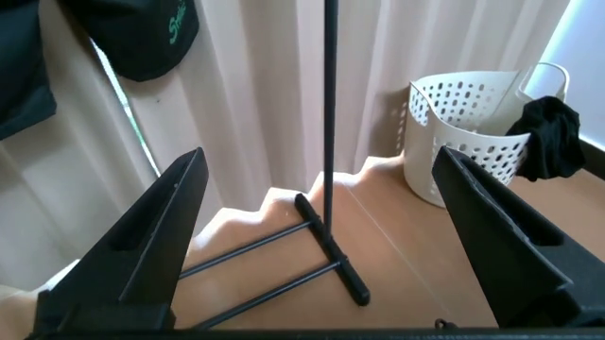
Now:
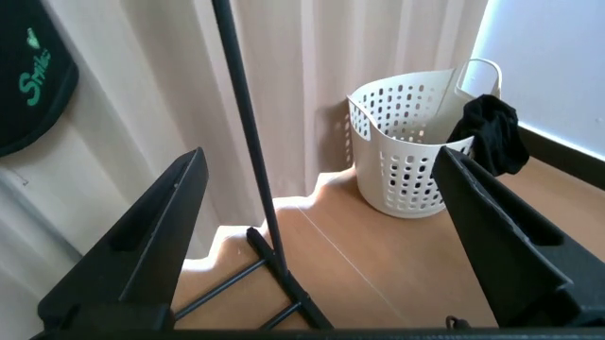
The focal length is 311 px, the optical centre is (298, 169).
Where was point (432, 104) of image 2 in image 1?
[490, 104]
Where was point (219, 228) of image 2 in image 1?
[270, 189]
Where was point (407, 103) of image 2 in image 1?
[465, 101]
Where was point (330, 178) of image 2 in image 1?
[377, 163]
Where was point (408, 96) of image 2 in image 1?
[467, 94]
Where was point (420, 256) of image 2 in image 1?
[456, 243]
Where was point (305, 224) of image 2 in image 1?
[349, 199]
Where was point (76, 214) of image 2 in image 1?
[168, 147]
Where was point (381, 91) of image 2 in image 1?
[440, 85]
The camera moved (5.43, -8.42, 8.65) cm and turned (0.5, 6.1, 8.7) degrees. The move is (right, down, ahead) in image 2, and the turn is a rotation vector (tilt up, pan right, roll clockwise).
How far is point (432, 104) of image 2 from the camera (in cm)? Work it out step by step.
Same point in image 1: (490, 104)
Lens distortion: small
Without the rotation = (490, 104) rotated by (-0.5, -6.1, -8.7) degrees = (436, 86)
Disparity in y = 86 - 104 = -18 px
Pixels from centre = 86 - 169 = -83 px
Depth = (focal length * move down - pixels from centre * move ahead) / disparity = (311 * (-8.42) - (-83) * 8.65) / (-18) = (-2618.62 - (-717.95)) / (-18) = -1900.67 / (-18) = 105.6 cm
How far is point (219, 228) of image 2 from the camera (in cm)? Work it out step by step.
Same point in image 1: (270, 189)
Lens distortion: small
Without the rotation = (270, 189) rotated by (-0.5, -6.1, -8.7) degrees = (240, 199)
Disparity in y = 199 - 228 = -29 px
Pixels from centre = 199 - 169 = 30 px
Depth = (focal length * move down - pixels from centre * move ahead) / disparity = (311 * (-8.42) - 30 * 8.65) / (-29) = (-2618.62 - 259.5) / (-29) = -2878.12 / (-29) = 99.2 cm
